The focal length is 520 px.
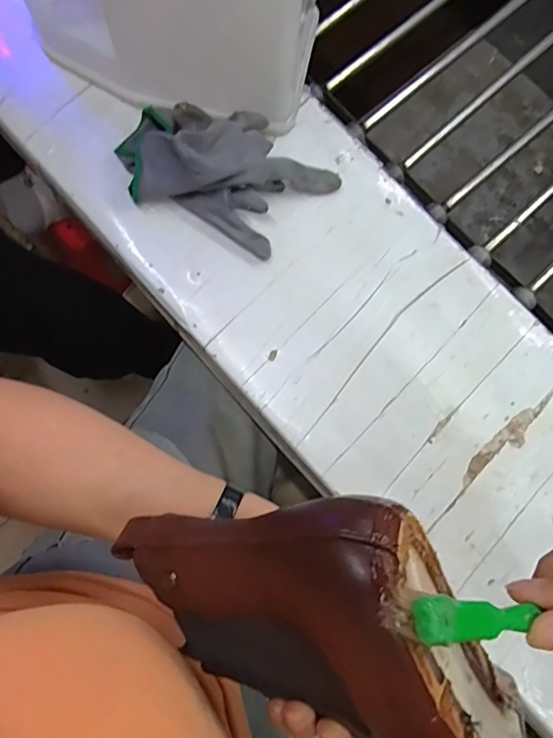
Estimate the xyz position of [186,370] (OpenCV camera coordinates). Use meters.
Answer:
(-0.090, 0.002, 0.515)

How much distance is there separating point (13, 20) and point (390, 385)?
1.637 feet

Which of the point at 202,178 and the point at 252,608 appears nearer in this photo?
the point at 252,608

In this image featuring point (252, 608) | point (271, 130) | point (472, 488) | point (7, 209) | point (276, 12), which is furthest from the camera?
point (7, 209)

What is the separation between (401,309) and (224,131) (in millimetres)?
210

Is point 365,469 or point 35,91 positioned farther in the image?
point 35,91

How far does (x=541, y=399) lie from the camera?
438mm

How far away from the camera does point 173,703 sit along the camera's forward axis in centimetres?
20.6

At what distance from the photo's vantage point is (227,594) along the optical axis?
0.216 meters

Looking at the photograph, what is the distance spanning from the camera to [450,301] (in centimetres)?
45.3

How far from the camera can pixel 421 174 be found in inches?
27.85

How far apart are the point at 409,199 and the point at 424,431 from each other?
0.211 metres

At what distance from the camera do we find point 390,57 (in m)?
0.554

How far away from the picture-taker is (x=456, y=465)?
423 millimetres

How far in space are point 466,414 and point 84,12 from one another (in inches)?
18.14

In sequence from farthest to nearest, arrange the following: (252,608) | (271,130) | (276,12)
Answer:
(271,130) → (276,12) → (252,608)

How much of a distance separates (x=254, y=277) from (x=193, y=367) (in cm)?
11.8

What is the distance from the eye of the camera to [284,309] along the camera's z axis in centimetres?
44.3

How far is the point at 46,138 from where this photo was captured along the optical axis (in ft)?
1.562

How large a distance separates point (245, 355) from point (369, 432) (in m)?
0.120

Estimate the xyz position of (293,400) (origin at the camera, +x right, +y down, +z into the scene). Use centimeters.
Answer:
(1.4, 2.6, 42.7)

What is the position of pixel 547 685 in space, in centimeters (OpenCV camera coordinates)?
(20.6, 24.0, 39.2)

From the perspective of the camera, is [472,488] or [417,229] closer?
[472,488]
